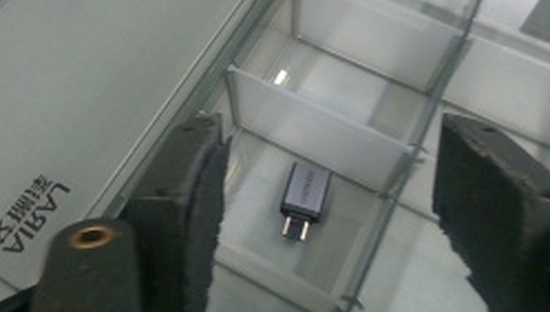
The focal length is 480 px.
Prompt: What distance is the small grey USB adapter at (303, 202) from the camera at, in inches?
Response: 7 in.

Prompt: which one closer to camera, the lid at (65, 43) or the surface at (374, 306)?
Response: The surface at (374, 306).

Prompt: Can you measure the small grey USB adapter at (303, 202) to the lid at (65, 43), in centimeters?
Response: 12 cm.

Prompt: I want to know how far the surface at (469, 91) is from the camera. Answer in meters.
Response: 0.18 m.

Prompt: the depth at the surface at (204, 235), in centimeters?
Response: 8 cm.

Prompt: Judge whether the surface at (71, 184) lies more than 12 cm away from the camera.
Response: Yes.

